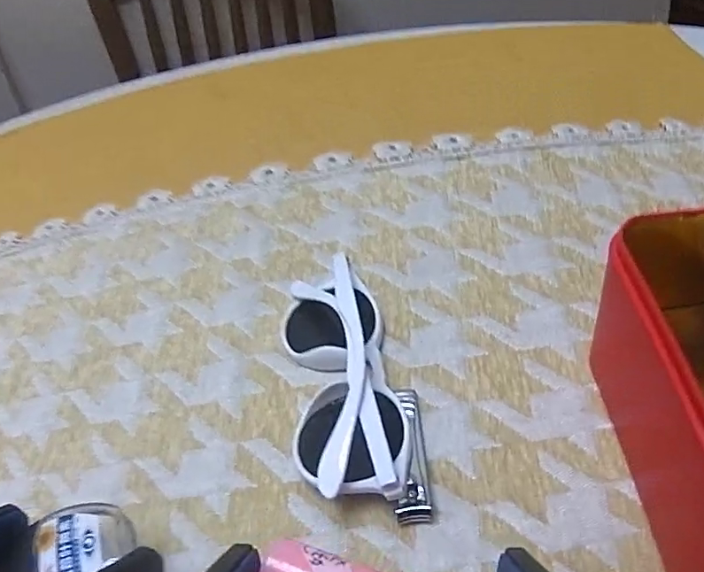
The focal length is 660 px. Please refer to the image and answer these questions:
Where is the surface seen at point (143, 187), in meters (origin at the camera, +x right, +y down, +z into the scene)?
(-0.127, -0.063, 0.387)

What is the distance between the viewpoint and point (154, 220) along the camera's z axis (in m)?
0.359

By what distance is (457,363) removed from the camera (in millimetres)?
256

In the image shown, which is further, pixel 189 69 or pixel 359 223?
pixel 189 69

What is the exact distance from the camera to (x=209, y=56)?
1.101m

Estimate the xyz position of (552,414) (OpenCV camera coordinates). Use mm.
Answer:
(74, 46, 232)

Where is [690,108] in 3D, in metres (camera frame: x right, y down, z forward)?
(0.216, -0.125, 0.381)

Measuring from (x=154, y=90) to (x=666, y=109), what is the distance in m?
0.371

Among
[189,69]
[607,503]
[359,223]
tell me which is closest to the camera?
[607,503]

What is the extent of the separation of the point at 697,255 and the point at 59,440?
0.269m

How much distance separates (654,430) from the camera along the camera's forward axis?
18.5 centimetres

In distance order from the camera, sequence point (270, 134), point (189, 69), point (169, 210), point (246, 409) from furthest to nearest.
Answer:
1. point (189, 69)
2. point (270, 134)
3. point (169, 210)
4. point (246, 409)

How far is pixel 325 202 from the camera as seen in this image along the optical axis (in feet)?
1.131

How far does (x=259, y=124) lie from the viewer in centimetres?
41.9

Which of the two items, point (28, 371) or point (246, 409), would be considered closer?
point (246, 409)

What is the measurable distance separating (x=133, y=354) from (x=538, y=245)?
0.192 metres

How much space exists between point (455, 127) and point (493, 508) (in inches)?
9.63

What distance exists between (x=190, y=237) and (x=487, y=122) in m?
0.184

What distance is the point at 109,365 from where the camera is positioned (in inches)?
11.20

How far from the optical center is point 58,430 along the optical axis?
0.261 m

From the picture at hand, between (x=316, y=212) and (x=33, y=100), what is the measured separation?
106.3 cm

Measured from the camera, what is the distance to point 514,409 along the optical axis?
0.775 ft

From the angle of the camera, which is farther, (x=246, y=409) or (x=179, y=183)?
(x=179, y=183)
